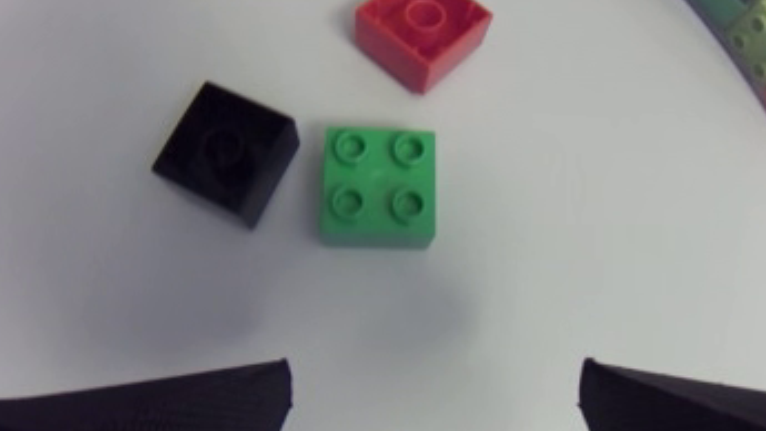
Which direction, left or right, would you tug the black brick at (x=223, y=152) to get it farther from the middle of the image?
[A] right
[B] left
B
Suppose the photo is turned upside down. Does the red brick at (x=422, y=25) end up nearer the bottom than the black brick at (x=223, y=152)?
[A] no
[B] yes
B
Would choosing the black brick at (x=223, y=152) be an error if the request was for whichever of the black brick at (x=223, y=152) and the red brick at (x=422, y=25) is further right in the image?
[A] yes
[B] no
A
With y measured downward from the top of the image, whose center has the lower y number, the red brick at (x=422, y=25) or the black brick at (x=223, y=152)?
[A] the red brick
[B] the black brick
A
